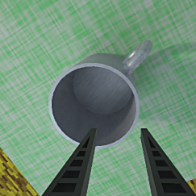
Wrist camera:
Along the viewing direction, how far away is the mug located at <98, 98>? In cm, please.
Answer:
26.3 cm or so.
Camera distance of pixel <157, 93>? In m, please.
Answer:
Maybe 0.255 m.
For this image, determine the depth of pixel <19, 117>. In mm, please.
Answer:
The camera is 291 mm from pixel <19, 117>.
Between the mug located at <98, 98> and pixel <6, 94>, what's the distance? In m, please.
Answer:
Straight line: 0.125 m.
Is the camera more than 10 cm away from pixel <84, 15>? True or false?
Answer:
true
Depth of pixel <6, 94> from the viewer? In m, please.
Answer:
Somewhere near 0.283 m.
